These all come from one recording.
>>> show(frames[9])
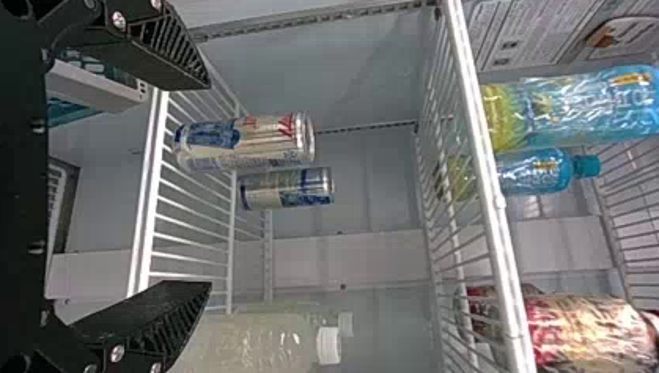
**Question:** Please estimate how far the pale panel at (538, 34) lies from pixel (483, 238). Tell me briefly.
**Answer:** Approximately 30.8cm.

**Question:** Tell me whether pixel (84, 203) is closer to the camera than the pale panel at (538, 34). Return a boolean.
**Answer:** false

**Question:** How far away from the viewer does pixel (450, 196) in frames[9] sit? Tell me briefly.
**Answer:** It's 40.5cm away.

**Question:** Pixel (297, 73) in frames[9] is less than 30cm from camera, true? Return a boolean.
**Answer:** false

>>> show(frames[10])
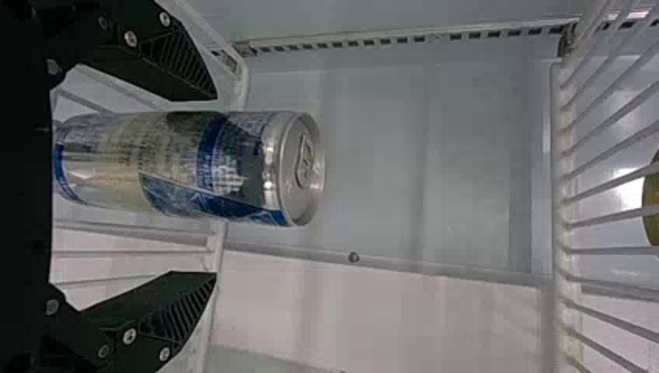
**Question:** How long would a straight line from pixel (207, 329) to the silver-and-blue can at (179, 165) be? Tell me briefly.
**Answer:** That's roughly 21.4cm.

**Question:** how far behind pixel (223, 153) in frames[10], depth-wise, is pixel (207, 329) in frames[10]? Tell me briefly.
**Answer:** It's 16.2cm farther away.

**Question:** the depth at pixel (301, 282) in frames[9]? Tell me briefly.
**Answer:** 58.9cm, roughly.

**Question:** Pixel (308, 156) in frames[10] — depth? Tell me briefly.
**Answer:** Around 15.6cm.

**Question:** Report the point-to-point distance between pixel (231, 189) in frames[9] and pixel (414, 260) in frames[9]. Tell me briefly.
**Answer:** Approximately 31.6cm.

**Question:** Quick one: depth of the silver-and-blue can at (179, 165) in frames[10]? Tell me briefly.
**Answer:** Close to 14.2cm.

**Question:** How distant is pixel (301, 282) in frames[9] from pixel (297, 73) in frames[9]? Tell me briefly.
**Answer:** roughly 34.3cm

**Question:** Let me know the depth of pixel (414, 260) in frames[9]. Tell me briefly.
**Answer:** Close to 56.9cm.

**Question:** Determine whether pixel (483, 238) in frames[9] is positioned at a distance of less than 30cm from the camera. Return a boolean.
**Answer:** false

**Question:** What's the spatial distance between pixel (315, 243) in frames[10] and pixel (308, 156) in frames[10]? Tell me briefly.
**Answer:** 17.1cm or so.

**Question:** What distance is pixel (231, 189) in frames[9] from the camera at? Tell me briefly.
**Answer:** The depth is 47.0cm.

